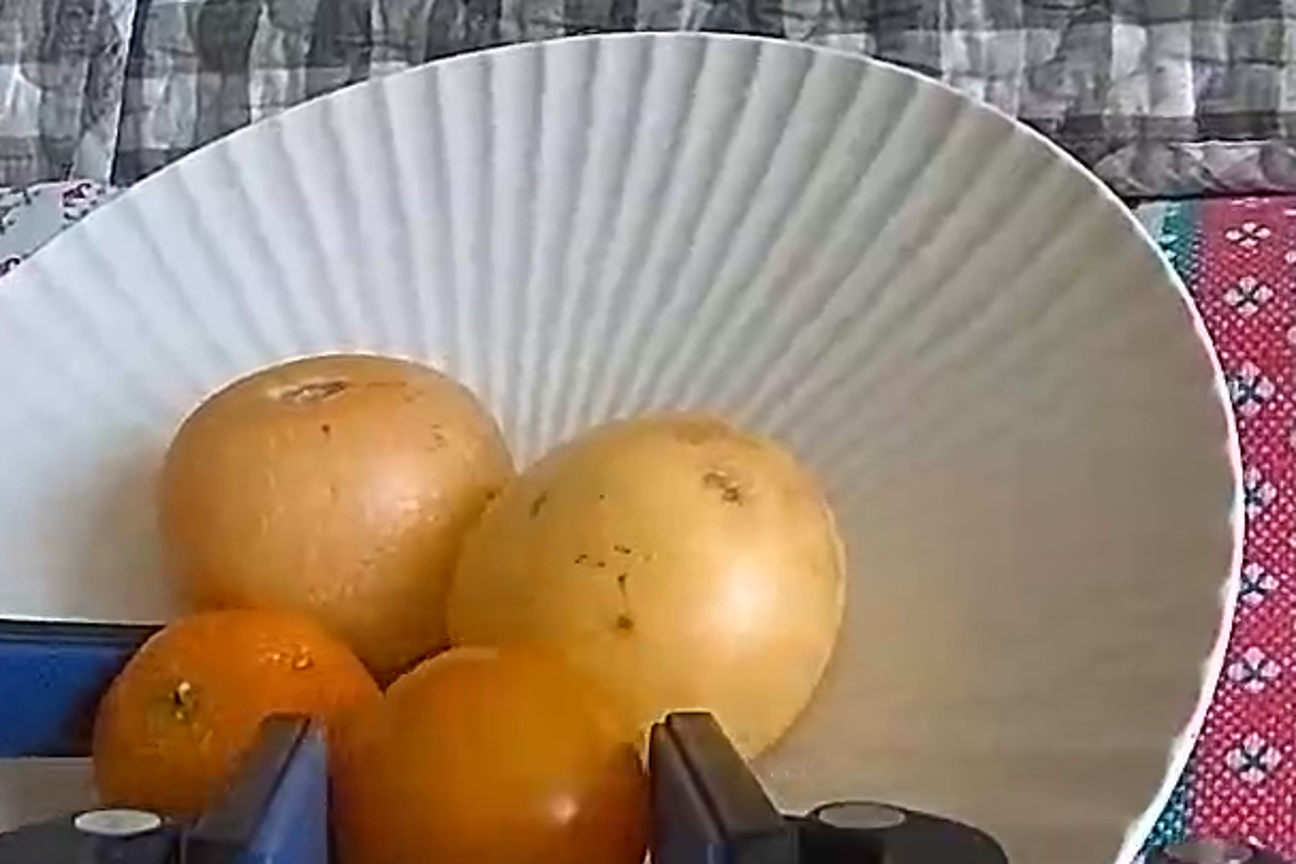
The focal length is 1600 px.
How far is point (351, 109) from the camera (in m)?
0.284
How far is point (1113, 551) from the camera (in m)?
0.171
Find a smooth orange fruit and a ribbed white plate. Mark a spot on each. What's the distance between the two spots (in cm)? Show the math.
Smooth orange fruit: at (206, 681), depth ≈ 17.7 cm
Ribbed white plate: at (823, 248), depth ≈ 23.6 cm
Offset across the image ≈ 9.9 cm
Depth offset = 23.6 - 17.7 = 5.9 cm
Straight-line distance = sqrt(offset across the image^2 + depth offset^2) = sqrt(9.9^2 + 5.9^2) = 11.5 cm
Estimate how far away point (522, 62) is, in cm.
27.7
